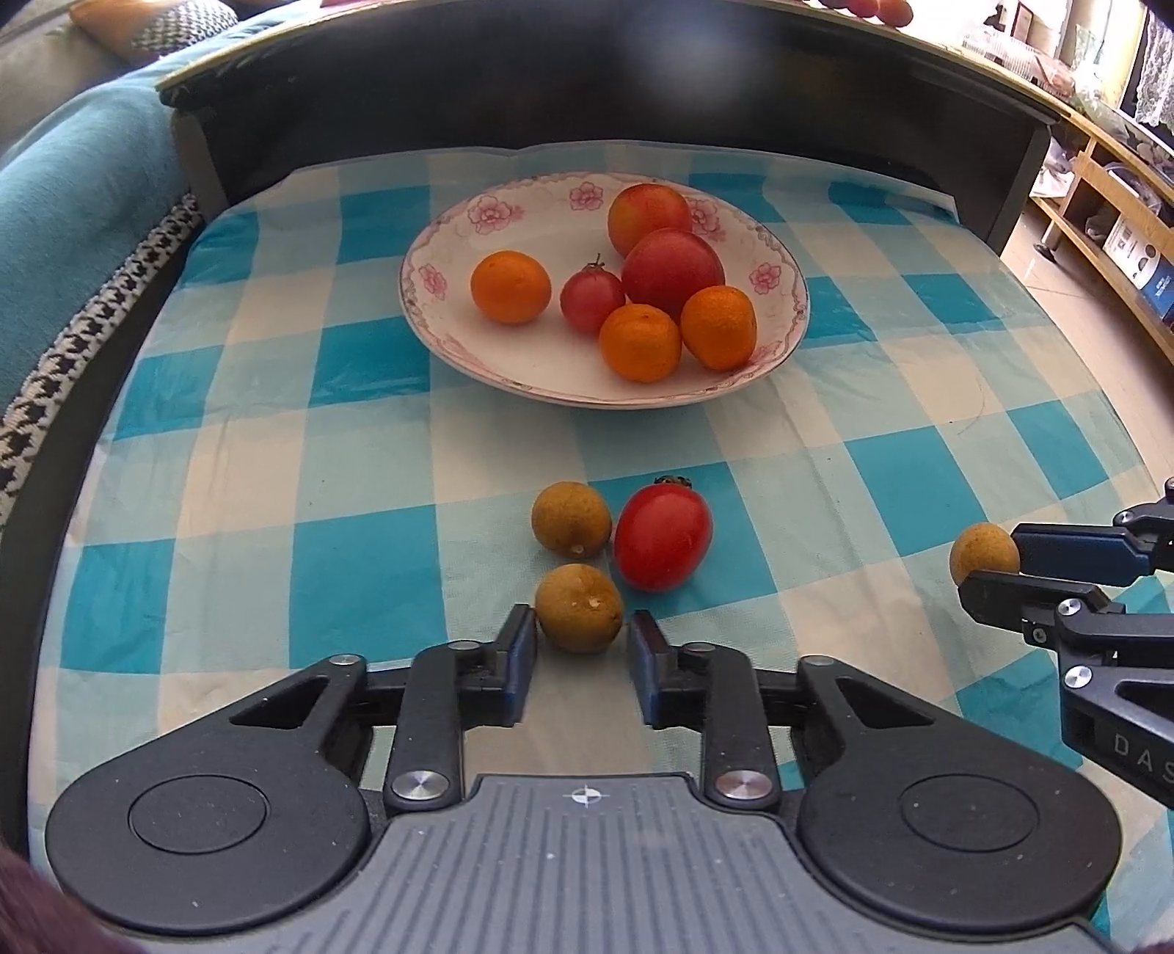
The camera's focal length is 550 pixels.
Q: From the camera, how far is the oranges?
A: ~22.1cm.
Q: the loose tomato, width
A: ~3.6cm.
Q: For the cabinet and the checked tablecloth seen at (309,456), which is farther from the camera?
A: The cabinet.
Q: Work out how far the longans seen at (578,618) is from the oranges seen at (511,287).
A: ~14.4cm.
